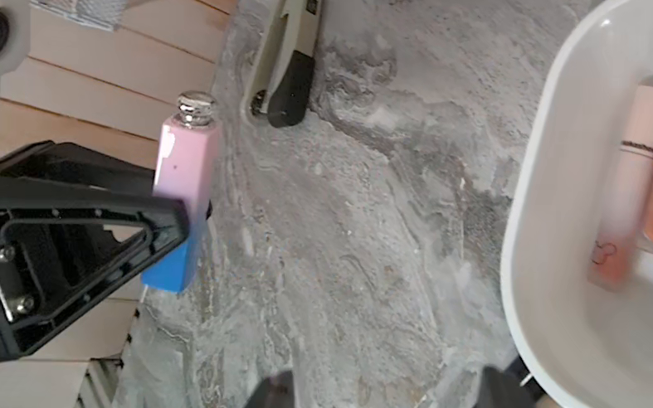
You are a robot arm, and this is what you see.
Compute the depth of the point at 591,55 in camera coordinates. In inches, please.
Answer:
Maybe 8.9 in.
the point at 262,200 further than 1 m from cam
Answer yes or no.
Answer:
no
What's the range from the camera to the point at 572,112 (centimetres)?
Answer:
23.5 cm or so.
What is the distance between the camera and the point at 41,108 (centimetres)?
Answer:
Depth: 68.3 cm.
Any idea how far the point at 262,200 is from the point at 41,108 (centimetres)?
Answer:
Straight line: 31.7 cm.
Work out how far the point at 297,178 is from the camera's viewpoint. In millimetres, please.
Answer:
Maybe 509 mm.
